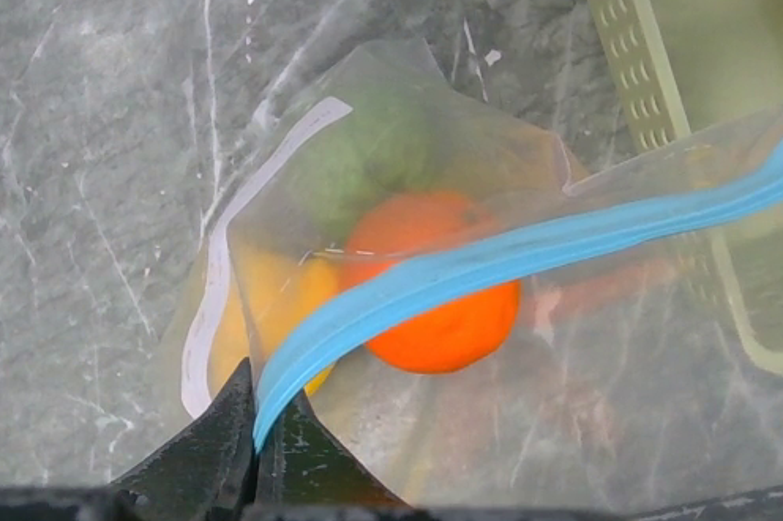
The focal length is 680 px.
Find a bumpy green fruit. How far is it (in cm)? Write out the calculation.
Position in the image: (367, 158)
Opposite edges: (290, 195), (426, 114)
Span in the image = √((426 - 290)² + (195 - 114)²) = 158 px
True span ≈ 8.2 cm
Depth = focal length · true span / span in the image = 680 · 8.2 / 158 = 35.3 cm
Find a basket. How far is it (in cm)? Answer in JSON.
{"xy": [678, 19], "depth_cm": 32.3}
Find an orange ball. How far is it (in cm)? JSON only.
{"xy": [441, 332], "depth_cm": 26.3}
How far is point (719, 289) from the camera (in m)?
0.269
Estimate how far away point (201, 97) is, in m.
0.366
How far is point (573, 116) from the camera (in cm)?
33.9
